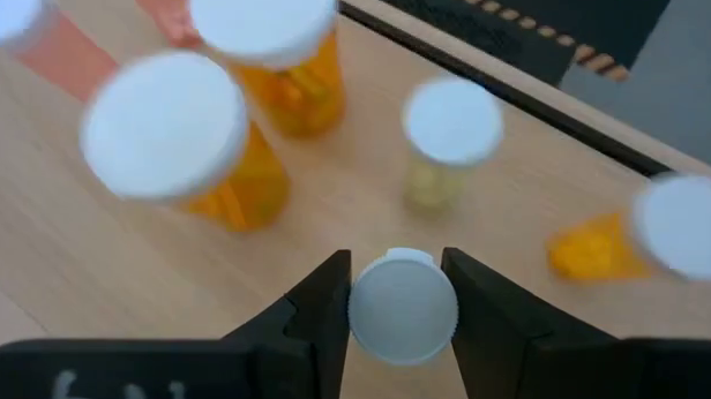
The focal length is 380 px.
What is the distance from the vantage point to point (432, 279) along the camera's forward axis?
0.088m

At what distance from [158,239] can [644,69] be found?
1384 mm

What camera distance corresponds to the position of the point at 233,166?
0.103 meters

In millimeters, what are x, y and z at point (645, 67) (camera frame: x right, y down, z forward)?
(864, -394, 1094)

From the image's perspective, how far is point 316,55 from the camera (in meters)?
0.120

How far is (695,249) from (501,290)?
0.176 ft

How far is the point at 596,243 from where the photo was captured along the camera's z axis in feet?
0.408

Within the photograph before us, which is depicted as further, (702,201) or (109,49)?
(109,49)

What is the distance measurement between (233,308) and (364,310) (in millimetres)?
87

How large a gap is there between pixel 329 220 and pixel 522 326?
10.8cm

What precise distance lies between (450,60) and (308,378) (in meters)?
0.183

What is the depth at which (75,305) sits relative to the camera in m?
0.161

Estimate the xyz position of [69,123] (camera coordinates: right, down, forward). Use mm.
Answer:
(-141, -37, 185)

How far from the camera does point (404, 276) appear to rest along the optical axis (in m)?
0.089

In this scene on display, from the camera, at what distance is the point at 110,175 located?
0.326 ft

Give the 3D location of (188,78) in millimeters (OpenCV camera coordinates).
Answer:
(-46, -34, 105)

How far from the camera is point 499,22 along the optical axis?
542 mm

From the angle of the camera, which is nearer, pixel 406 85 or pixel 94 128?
pixel 94 128

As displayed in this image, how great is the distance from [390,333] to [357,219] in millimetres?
77

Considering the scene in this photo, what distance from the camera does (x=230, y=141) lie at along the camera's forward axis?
0.325 ft

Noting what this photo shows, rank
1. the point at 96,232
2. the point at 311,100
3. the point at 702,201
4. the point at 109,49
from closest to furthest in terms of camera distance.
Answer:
the point at 702,201
the point at 311,100
the point at 96,232
the point at 109,49

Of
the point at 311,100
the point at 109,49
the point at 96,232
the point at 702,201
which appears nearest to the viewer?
the point at 702,201

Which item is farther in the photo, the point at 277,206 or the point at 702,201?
the point at 277,206
